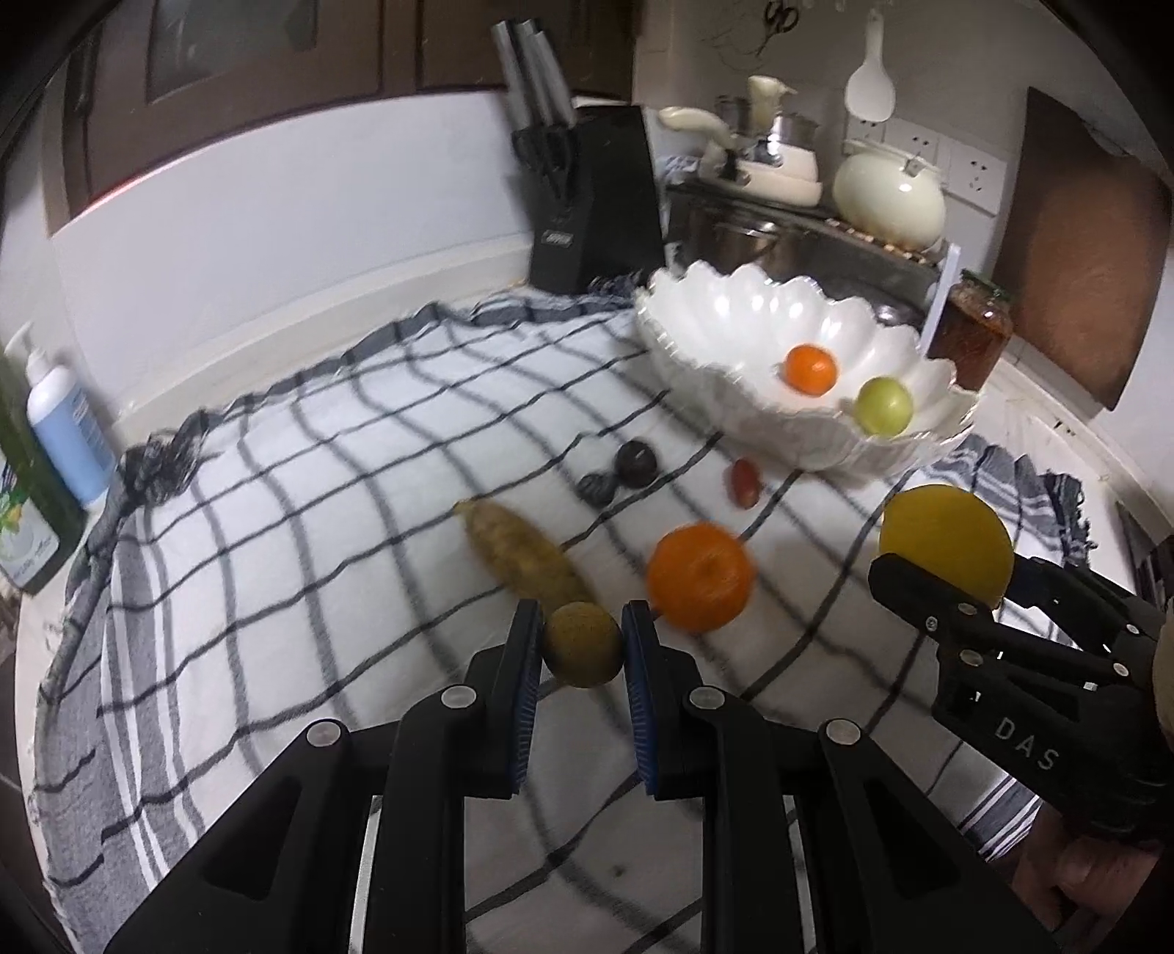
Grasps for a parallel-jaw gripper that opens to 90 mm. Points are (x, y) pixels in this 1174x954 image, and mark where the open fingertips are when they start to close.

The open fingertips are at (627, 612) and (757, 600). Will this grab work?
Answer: Yes

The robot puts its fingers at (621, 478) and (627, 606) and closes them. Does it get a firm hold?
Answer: No

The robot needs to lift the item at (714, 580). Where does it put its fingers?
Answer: [[626, 568], [760, 622]]

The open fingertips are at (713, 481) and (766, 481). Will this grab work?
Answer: Yes

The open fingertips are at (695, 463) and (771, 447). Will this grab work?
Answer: No

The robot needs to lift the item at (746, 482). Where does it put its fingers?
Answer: [[712, 483], [773, 493]]

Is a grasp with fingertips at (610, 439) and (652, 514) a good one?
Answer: Yes

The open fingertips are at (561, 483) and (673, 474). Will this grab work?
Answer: Yes

